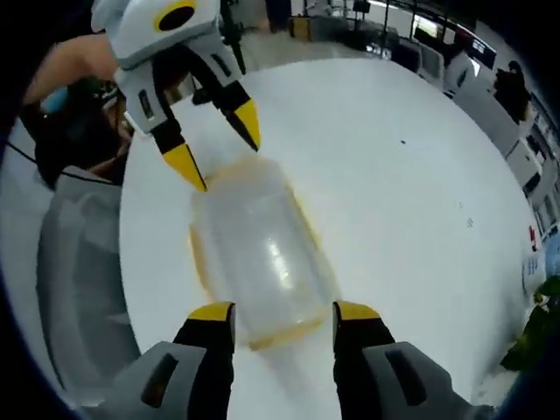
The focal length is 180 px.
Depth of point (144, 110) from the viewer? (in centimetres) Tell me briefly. Somewhere near 9.4 cm.
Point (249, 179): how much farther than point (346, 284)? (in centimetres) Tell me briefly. That's about 7.5 cm.
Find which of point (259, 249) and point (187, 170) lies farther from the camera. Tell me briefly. I think point (259, 249).
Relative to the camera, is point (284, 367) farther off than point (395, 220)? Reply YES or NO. NO.
